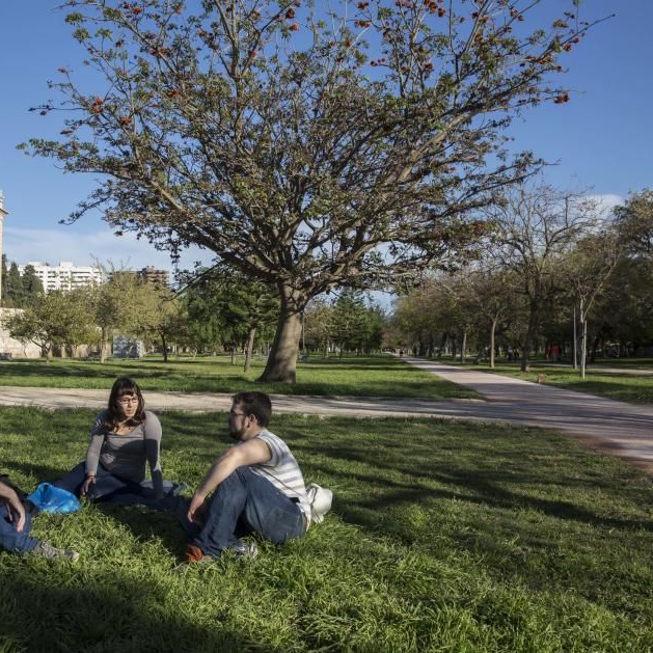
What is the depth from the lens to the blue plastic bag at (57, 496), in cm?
493.4
